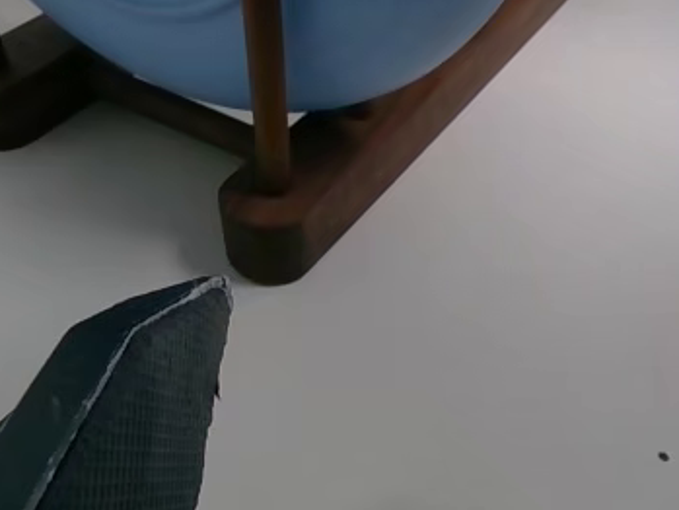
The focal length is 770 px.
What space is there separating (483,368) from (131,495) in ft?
0.349

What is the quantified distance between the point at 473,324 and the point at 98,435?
0.394 feet

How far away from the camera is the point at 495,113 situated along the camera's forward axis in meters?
0.238

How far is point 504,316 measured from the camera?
0.179 m

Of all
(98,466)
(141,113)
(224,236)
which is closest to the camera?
(98,466)

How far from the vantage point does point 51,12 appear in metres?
0.205

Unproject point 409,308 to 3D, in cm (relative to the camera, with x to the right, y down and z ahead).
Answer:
(1.7, 1.2, 18.1)

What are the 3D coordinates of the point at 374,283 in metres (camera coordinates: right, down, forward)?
(0.009, 0.007, 0.187)

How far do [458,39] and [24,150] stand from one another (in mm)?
129

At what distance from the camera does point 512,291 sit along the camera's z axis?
184mm

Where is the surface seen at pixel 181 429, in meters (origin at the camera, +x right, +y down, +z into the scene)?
(-0.017, 0.019, 0.087)

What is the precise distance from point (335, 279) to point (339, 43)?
0.058 meters

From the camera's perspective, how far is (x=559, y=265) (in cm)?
19.0

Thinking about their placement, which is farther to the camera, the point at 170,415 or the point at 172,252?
the point at 172,252

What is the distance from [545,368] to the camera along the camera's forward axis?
16.7cm

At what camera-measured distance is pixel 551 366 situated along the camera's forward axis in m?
0.167

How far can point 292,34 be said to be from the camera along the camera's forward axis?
6.20 inches

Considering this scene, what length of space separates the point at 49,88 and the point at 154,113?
30 millimetres

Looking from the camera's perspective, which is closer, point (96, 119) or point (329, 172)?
point (329, 172)

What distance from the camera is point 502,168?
218 mm

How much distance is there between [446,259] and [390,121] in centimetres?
4.1

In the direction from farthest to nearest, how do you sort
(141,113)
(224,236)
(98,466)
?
(141,113) > (224,236) > (98,466)

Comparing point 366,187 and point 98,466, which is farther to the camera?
point 366,187
